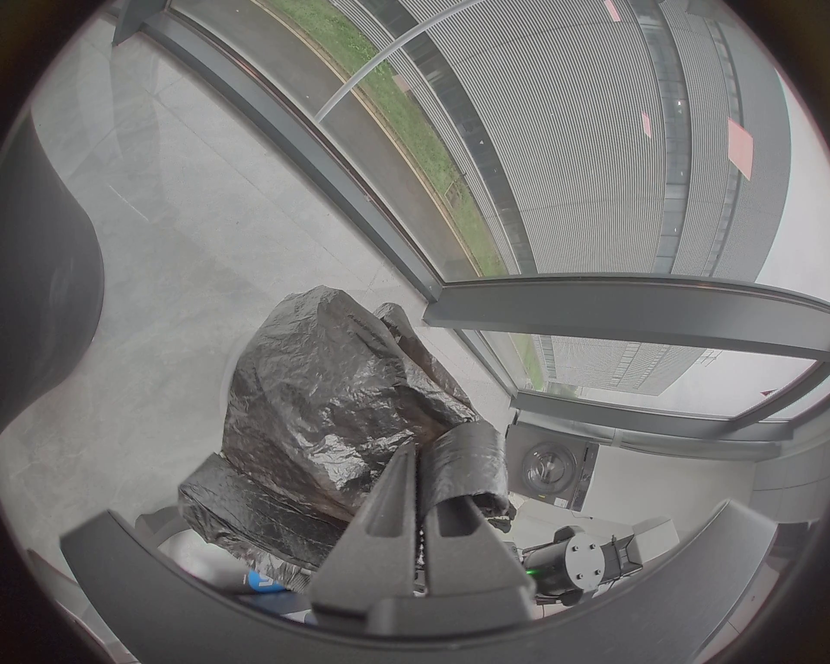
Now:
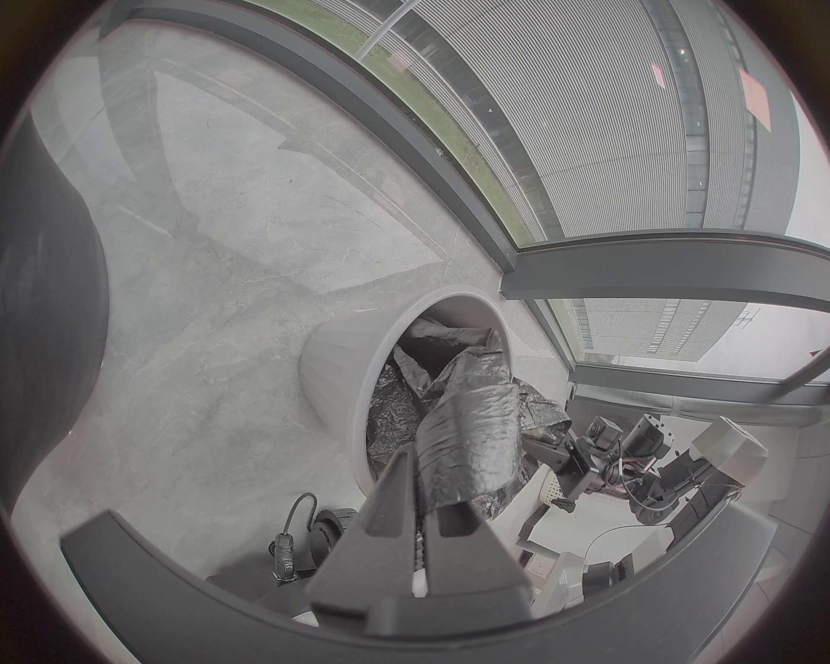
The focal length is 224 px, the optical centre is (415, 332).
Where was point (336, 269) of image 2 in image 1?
[263, 292]
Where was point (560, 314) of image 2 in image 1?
[499, 343]
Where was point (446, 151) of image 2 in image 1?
[375, 197]
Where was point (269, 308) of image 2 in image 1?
[210, 316]
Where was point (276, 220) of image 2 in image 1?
[223, 253]
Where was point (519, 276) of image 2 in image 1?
[444, 307]
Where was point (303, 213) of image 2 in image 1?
[243, 248]
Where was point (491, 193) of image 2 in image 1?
[416, 234]
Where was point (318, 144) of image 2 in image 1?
[262, 192]
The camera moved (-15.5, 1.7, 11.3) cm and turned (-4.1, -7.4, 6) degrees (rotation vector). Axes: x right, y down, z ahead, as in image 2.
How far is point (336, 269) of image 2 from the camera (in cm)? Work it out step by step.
In image 1: (263, 292)
Lens distortion: too large to triangulate
Depth by eye ≈ 34.9 cm
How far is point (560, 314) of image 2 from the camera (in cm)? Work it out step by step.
In image 1: (499, 343)
Lens distortion: too large to triangulate
Depth by eye ≈ 103.0 cm
